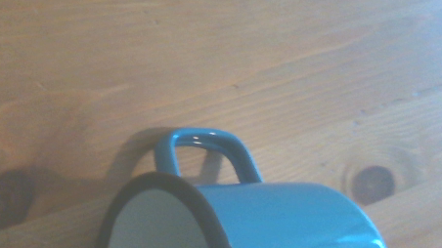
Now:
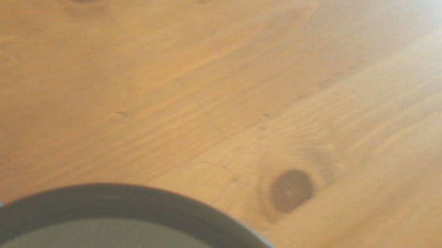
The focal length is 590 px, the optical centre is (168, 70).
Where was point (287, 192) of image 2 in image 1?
[368, 185]
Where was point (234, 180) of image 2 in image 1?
[322, 164]
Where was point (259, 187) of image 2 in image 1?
[344, 176]
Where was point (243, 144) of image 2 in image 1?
[337, 133]
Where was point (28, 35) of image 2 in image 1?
[170, 4]
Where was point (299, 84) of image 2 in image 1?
[399, 88]
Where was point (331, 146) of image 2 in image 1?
[419, 152]
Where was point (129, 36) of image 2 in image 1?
[253, 19]
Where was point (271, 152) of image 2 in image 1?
[361, 146]
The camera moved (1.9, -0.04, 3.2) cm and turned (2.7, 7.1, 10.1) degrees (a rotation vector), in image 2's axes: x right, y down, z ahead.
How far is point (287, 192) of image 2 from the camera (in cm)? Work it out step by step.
In image 1: (368, 185)
Lens distortion: small
With the camera's turn undone = (368, 185) rotated by (-2.7, -7.1, -10.1) degrees = (310, 180)
Parallax in x = 310 - 287 = 23 px
Pixels from centre = 310 - 168 = 142 px
Depth = (focal length * move right - pixels from centre * move ahead) / parallax = (590 * 1.9 - 142 * 3.2) / 23 = (1121 - 454.4) / 23 = 666.6 / 23 = 29.0 cm
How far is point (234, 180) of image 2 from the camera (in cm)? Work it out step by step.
In image 1: (322, 164)
Lens distortion: small
With the camera's turn undone = (322, 164) rotated by (-2.7, -7.1, -10.1) degrees = (263, 168)
Parallax in x = 263 - 234 = 29 px
Pixels from centre = 263 - 168 = 95 px
Depth = (focal length * move right - pixels from centre * move ahead) / parallax = (590 * 1.9 - 95 * 3.2) / 29 = (1121 - 304) / 29 = 817 / 29 = 28.2 cm
